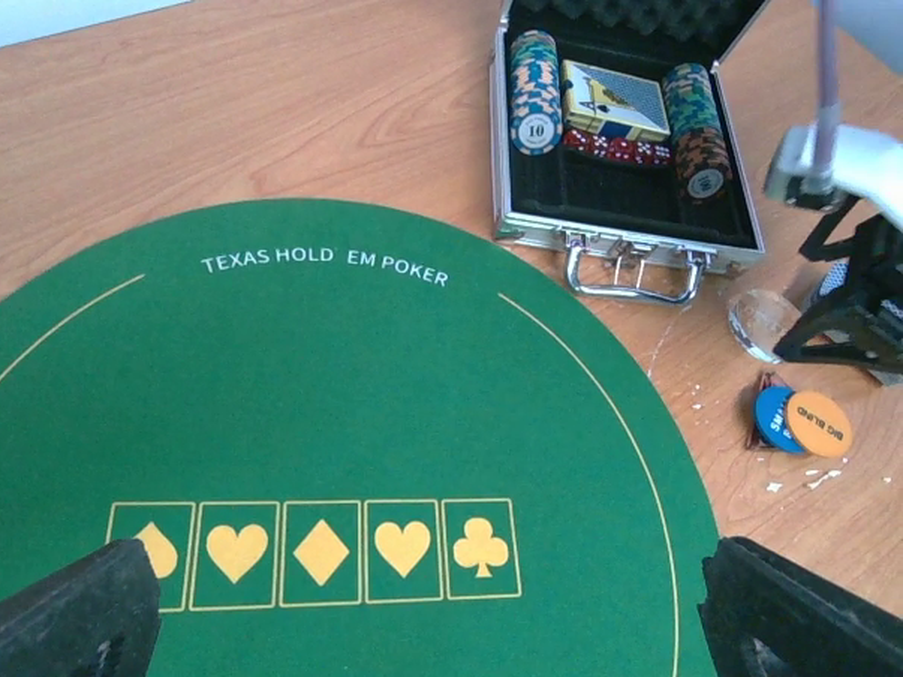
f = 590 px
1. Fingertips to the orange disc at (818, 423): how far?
16.0 in
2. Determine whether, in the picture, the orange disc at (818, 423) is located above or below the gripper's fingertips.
above
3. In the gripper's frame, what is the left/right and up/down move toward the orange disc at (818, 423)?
right by 10.6 in and down by 5.3 in
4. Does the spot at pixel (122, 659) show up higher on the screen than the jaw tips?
no
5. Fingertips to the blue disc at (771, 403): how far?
15.4 in
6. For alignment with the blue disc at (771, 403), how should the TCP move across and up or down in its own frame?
right by 9.4 in and down by 4.9 in
